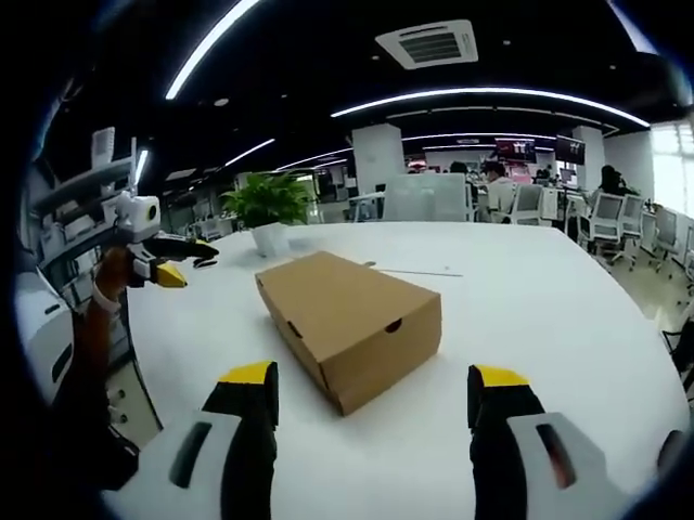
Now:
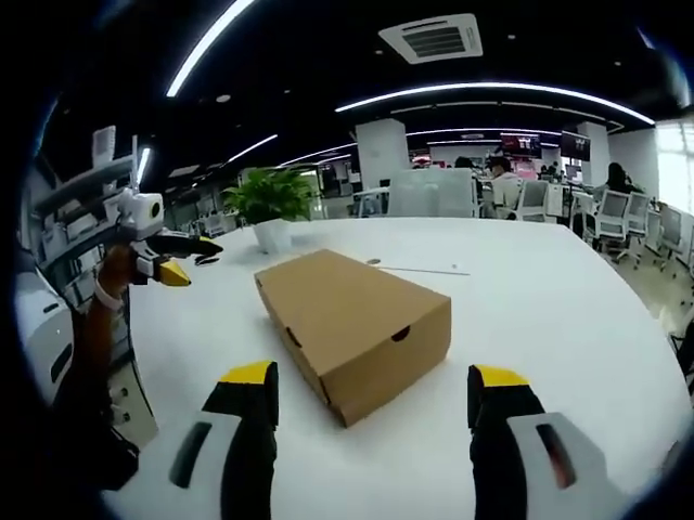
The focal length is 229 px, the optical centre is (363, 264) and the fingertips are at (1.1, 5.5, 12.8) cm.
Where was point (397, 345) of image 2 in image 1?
[390, 337]
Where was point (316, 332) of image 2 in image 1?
[316, 325]
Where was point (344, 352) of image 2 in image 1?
[341, 341]
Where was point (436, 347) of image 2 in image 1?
[427, 340]
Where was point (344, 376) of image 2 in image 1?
[342, 364]
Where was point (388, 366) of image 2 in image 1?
[382, 356]
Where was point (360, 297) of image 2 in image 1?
[356, 294]
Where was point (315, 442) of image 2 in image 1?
[314, 430]
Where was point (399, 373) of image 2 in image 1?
[393, 363]
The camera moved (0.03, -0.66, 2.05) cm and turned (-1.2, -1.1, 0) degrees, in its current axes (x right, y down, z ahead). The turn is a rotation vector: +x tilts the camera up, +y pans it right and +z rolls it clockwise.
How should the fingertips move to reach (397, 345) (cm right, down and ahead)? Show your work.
In image 1: (390, 337)
Lens distortion: too large to triangulate
Depth ≈ 19.2 cm
Right of the camera ≈ 3.0 cm
Down from the camera ≈ 7.2 cm
Offset = (right, down, depth) − fingertips = (3.0, 7.2, 19.2) − (1.1, 5.5, 12.8) = (1.9, 1.7, 6.4) cm
Between the fingers? no
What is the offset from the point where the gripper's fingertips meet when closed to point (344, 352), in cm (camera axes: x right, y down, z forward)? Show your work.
In image 1: (341, 341)
Lens distortion: too large to triangulate
Depth ≈ 17.6 cm
Right of the camera ≈ -1.6 cm
Down from the camera ≈ 7.2 cm
Offset = (right, down, depth) − fingertips = (-1.6, 7.2, 17.6) − (1.1, 5.5, 12.8) = (-2.7, 1.7, 4.8) cm
Between the fingers? no
